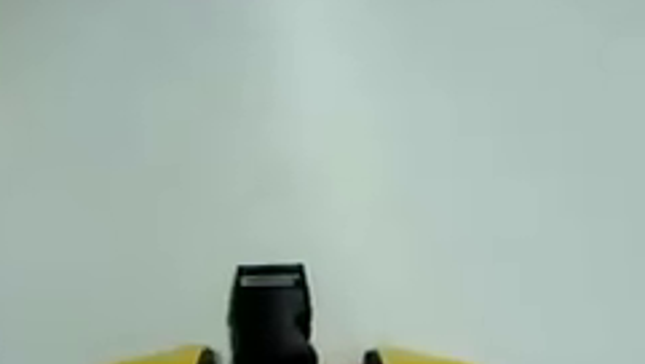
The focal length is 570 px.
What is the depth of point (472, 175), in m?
0.203
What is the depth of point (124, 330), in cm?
14.0
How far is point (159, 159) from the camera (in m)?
0.220
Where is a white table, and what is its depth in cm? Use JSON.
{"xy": [566, 169], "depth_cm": 20.3}
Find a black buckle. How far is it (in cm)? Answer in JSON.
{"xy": [277, 325], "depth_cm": 12.2}
